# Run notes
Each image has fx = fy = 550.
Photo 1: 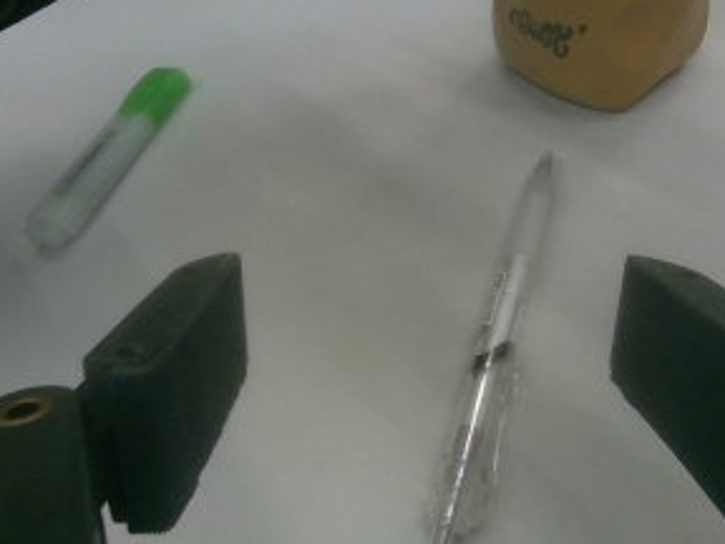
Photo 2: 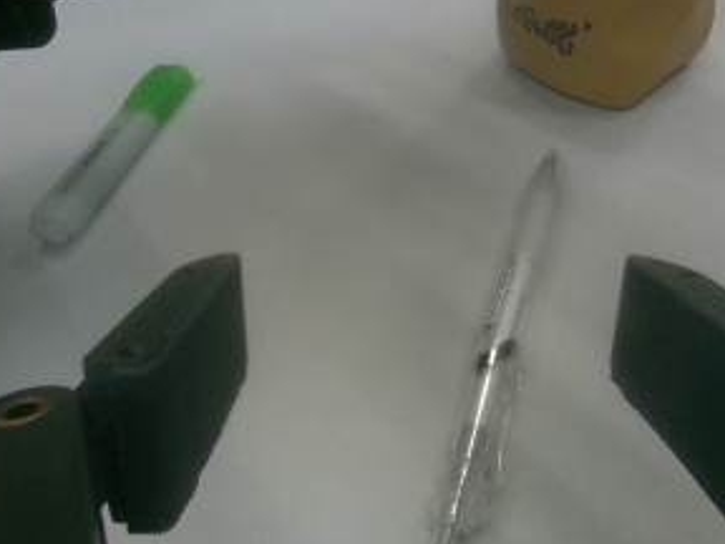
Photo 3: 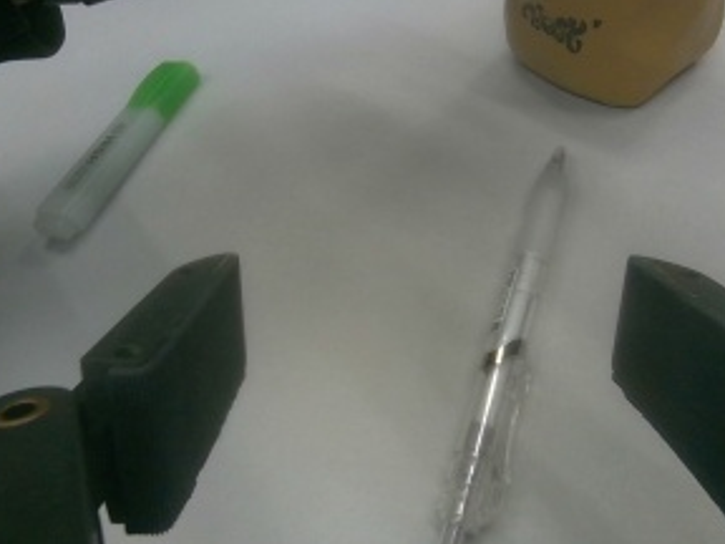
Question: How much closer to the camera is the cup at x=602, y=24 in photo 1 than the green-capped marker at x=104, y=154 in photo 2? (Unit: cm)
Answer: 7.2 centimetres

